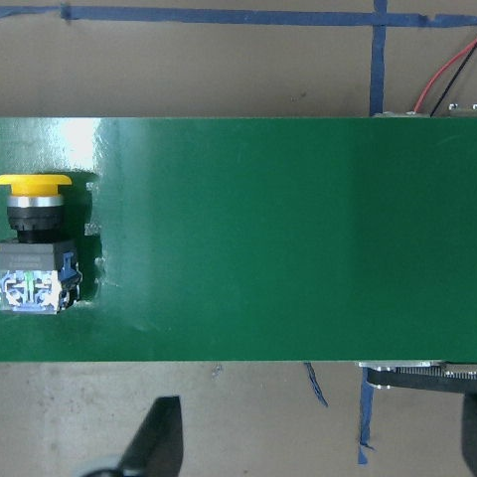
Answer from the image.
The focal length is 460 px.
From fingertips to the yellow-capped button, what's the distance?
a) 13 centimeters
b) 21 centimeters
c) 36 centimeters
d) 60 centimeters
b) 21 centimeters
